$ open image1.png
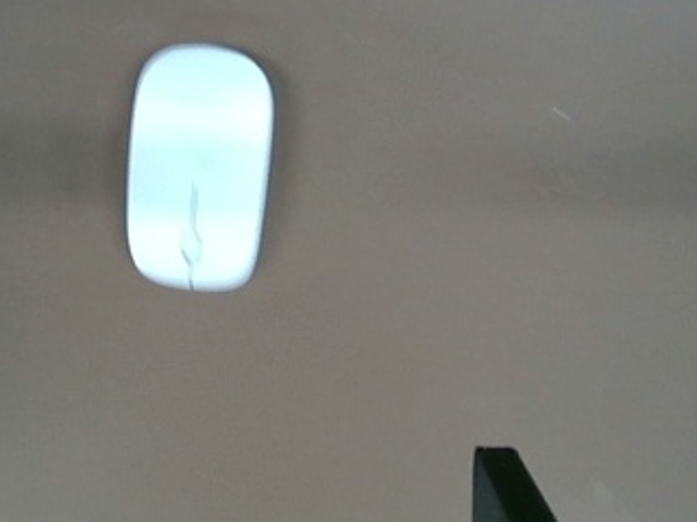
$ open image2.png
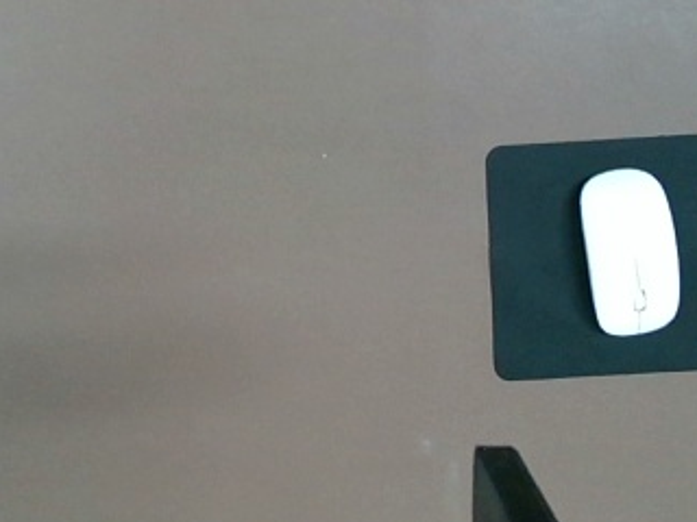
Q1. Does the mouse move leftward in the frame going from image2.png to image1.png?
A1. Yes

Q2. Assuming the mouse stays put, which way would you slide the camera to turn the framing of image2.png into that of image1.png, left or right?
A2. Right

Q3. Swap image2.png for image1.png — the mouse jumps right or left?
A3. Left

